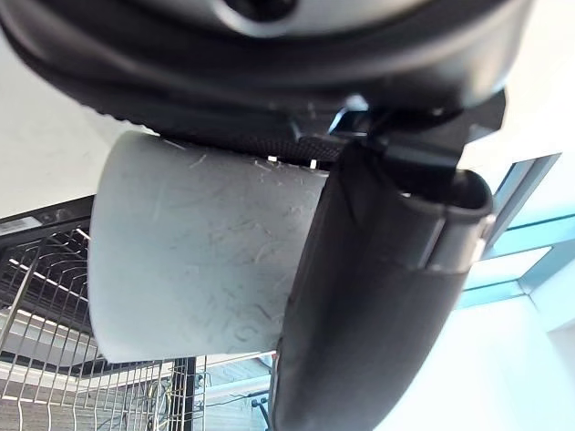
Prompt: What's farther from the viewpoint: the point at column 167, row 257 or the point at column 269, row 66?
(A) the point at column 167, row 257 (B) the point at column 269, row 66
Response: (A)

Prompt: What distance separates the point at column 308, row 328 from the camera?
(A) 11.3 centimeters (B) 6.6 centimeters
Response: (B)

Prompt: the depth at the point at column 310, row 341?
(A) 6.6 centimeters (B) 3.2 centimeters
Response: (A)

